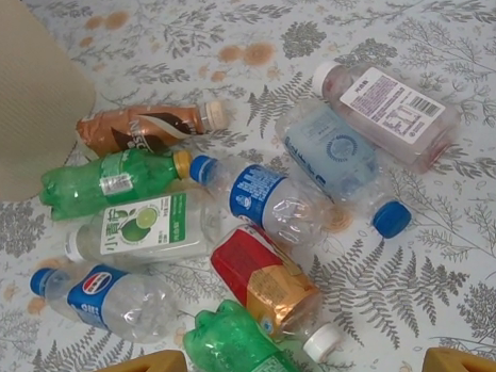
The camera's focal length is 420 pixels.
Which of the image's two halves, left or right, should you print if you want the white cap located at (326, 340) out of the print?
left
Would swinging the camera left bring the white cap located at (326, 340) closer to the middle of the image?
no
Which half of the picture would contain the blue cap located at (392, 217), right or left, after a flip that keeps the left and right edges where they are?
right
